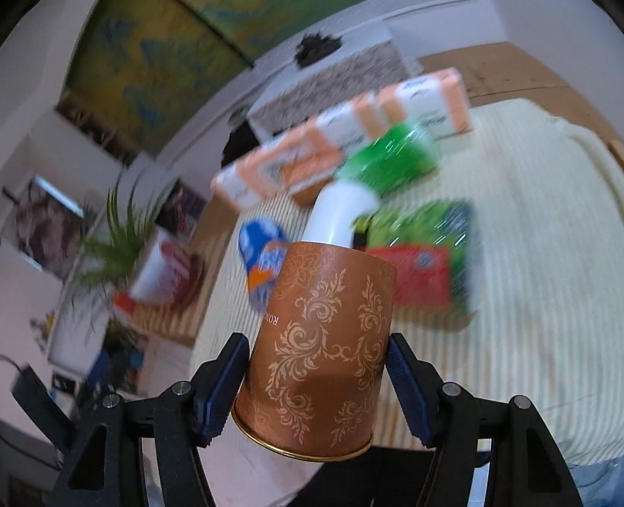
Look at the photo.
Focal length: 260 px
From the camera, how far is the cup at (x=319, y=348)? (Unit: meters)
Roughly 0.090 metres
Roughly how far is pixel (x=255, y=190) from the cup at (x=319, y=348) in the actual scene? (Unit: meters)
Roughly 0.402 metres
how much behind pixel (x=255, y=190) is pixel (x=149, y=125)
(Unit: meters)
Roughly 1.362 metres
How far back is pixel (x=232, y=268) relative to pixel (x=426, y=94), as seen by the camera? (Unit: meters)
Roughly 0.175 metres
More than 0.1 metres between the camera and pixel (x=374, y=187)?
Yes
